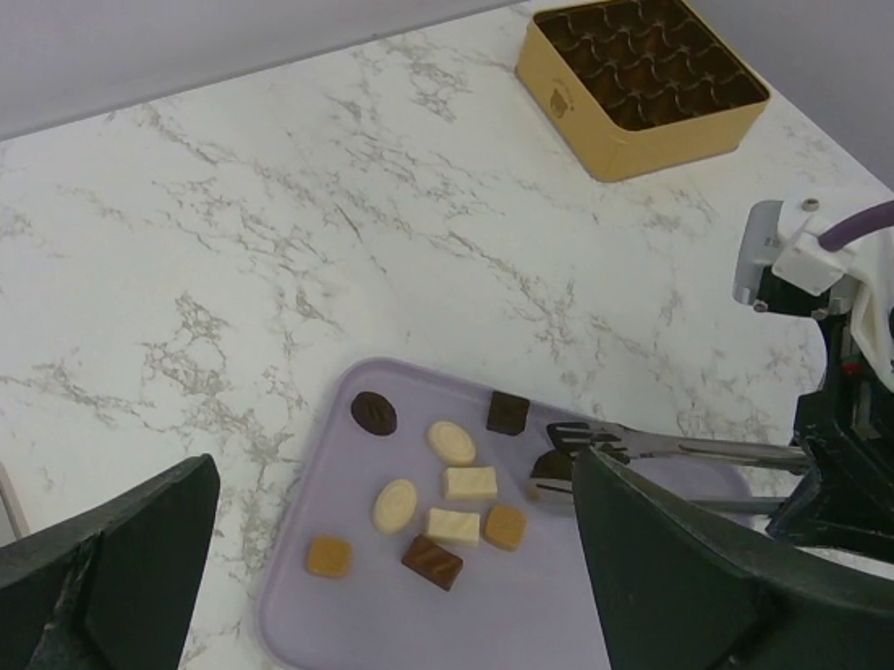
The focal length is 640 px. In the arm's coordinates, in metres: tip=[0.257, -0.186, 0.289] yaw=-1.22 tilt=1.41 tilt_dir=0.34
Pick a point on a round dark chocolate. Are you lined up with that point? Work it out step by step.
Round dark chocolate: at (374, 413)
Where the gripper would land if lowered straight down: (358, 645)
Gap right in the image ≈ 0.006 m
Gap up in the image ≈ 0.151 m
Image right, in the arm's axes = (cos(yaw), sin(yaw)) = (cos(-1.22), sin(-1.22)) = (0.344, -0.939)
Image up, in the arm's axes = (-sin(yaw), cos(yaw)) = (0.939, 0.344)
Move = gap right × image right + gap up × image up = 0.006 × (0.344, -0.939) + 0.151 × (0.939, 0.344) = (0.144, 0.046) m
New position = tip + move = (0.257, -0.186) + (0.144, 0.046) = (0.401, -0.140) m
Length of the move = √(0.144² + 0.046²) = 0.151 m
Lined up (within 0.02 m)? 0.151 ≥ 0.02, so no
